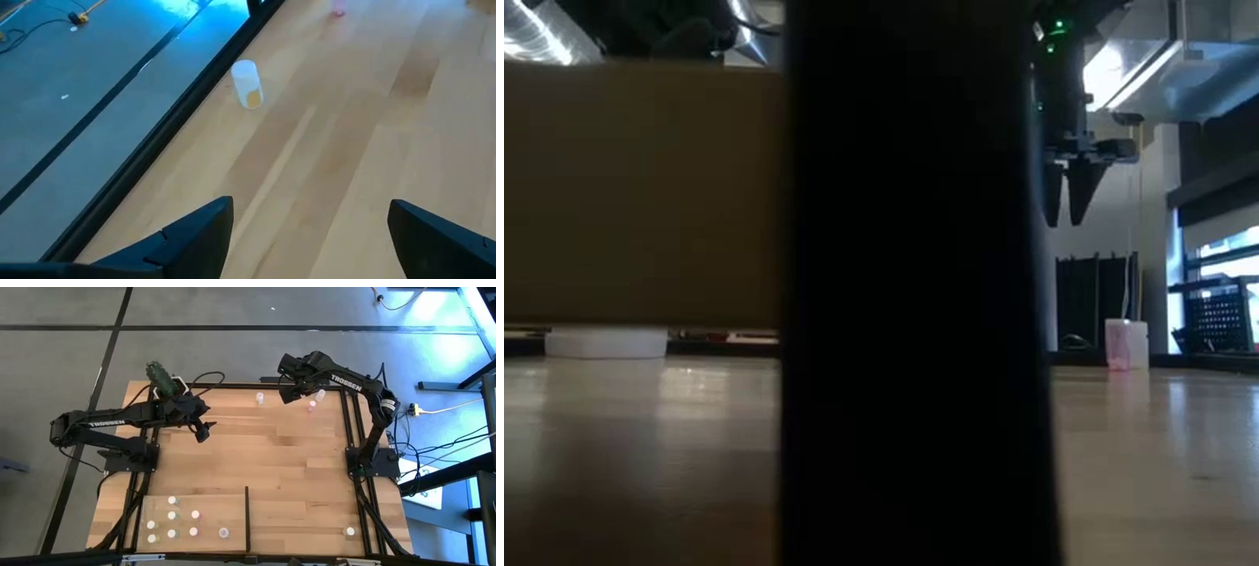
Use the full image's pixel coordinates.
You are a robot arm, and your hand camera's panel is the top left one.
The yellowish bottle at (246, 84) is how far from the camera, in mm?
370 millimetres
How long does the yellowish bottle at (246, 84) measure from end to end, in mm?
68 millimetres
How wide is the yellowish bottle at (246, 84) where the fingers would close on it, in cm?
3 centimetres
